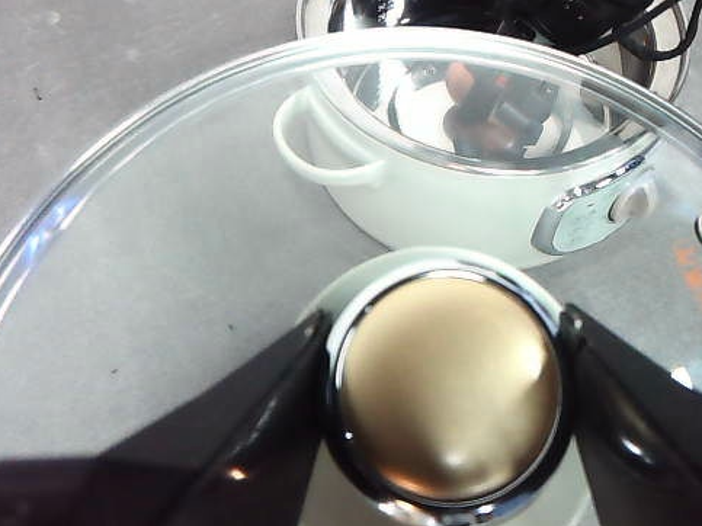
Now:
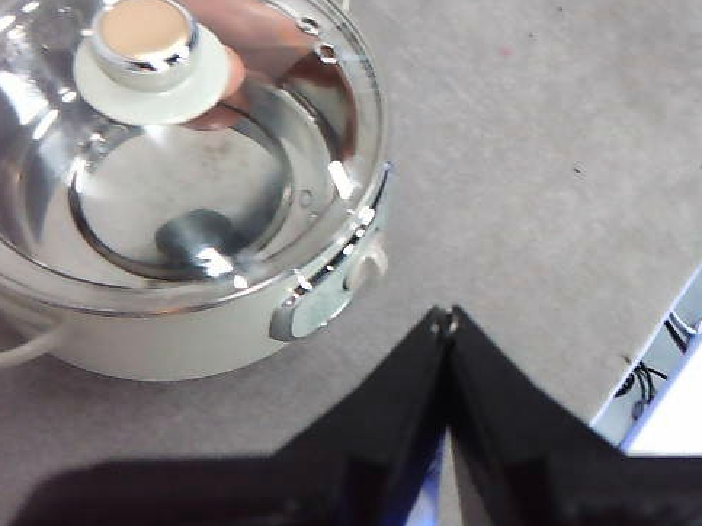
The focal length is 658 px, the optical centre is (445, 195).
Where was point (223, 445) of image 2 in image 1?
hidden
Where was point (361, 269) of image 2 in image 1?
[628, 203]
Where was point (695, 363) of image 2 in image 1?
out of view
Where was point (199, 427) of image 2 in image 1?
hidden
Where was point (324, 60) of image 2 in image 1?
hidden
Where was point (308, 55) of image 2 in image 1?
hidden
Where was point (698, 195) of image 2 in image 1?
out of view
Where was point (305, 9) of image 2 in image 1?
out of view
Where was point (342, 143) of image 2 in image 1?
hidden
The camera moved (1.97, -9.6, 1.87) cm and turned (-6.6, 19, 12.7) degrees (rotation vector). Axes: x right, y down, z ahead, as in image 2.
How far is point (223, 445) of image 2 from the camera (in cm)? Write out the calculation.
In image 1: hidden, so can't triangulate
Estimated depth ≈ 40.8 cm
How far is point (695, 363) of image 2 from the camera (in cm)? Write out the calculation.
In image 1: out of view, so can't triangulate
Estimated depth ≈ 54.1 cm
